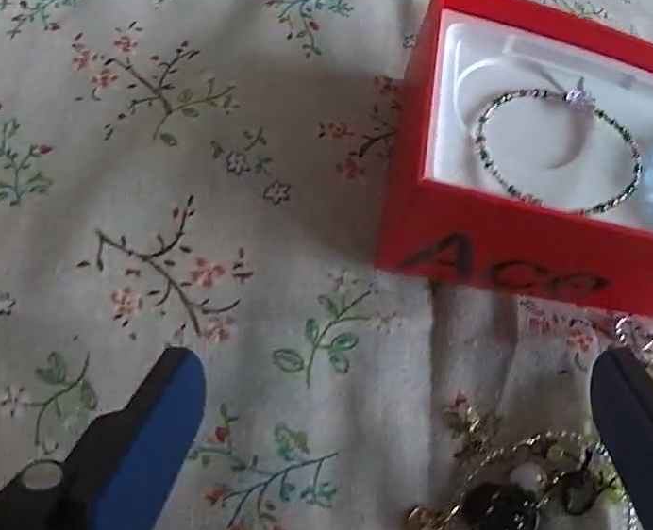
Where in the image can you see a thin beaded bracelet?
[559,151]

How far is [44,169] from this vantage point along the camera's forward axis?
200 mm

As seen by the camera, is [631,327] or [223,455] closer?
[223,455]

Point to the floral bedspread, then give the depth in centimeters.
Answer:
(41, 82), 21.5 centimeters

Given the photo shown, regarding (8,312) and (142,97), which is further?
(142,97)

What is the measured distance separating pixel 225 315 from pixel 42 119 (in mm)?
111

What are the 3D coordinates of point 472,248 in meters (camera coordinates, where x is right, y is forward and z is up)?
(0.045, 0.177, 0.005)

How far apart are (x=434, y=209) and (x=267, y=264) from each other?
0.067 meters

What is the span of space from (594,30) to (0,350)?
9.53 inches

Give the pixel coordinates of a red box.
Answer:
(569, 261)

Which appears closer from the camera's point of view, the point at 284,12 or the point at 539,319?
the point at 539,319

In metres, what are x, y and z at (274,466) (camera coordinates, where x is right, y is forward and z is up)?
(-0.017, 0.172, -0.062)

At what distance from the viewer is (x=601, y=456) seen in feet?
0.572

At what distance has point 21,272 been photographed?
0.180 m

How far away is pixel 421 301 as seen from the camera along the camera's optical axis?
0.663 ft

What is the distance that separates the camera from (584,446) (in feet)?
0.578

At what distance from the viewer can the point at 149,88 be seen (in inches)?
8.73

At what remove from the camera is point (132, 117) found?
21.4 cm

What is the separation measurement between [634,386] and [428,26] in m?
0.144

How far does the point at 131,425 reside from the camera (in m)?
0.091
